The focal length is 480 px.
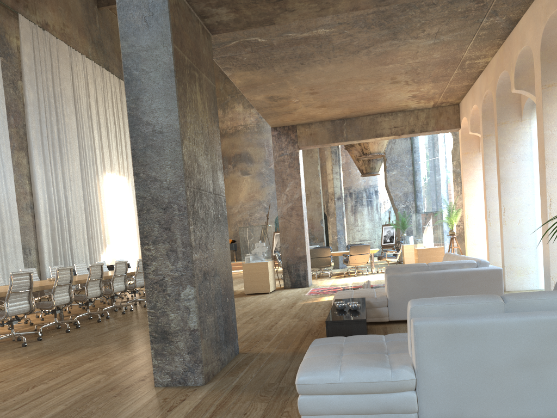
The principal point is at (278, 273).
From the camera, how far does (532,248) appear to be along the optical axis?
7913mm

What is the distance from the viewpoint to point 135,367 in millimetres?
4792

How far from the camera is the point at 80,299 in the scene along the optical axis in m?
8.24

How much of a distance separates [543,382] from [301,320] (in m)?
4.36

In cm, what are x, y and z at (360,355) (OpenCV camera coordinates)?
(52, 52, 302)

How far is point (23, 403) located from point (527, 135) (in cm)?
799

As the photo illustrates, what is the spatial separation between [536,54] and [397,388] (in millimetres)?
5357

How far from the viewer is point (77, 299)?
8.24 meters

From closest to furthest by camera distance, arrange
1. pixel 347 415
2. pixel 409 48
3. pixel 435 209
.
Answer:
1. pixel 347 415
2. pixel 409 48
3. pixel 435 209

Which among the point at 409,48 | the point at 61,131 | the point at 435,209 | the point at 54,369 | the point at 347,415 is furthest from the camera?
the point at 435,209

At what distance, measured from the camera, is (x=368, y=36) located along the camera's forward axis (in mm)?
6582

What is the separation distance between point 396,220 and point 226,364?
14789 mm

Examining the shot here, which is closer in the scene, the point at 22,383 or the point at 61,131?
the point at 22,383

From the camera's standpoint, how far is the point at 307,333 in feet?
18.9

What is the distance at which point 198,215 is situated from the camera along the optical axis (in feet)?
13.4

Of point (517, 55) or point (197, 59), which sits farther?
point (517, 55)

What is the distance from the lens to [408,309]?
284cm

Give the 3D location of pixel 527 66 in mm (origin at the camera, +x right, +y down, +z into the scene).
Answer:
(3536, -2933, 6778)

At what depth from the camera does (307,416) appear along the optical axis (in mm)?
2831

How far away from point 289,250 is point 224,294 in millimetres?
6932

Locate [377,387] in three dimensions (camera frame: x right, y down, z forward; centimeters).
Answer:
(56, 65, 272)

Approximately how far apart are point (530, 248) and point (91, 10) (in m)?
18.9

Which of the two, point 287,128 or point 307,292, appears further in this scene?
point 287,128
